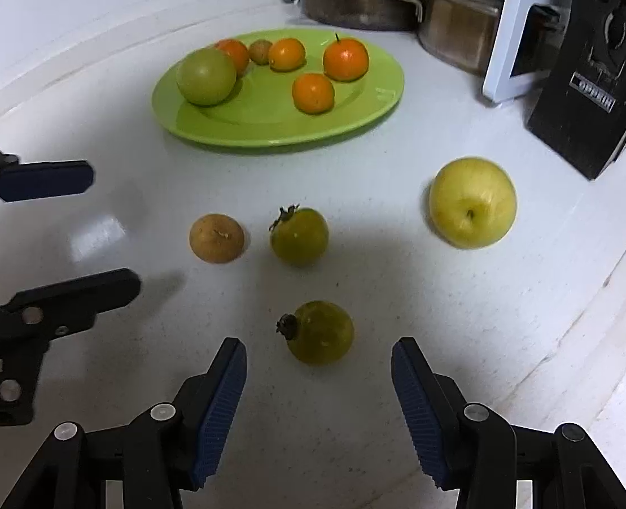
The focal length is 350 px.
Which has the larger depth value, the spot at pixel (261,472) or the spot at pixel (500,221)?
=> spot at pixel (500,221)
Which has the larger depth value, the spot at pixel (560,21) or the spot at pixel (103,368)?
=> spot at pixel (560,21)
Which has the larger depth value, the spot at pixel (279,236) or the spot at pixel (438,473)?
=> spot at pixel (279,236)
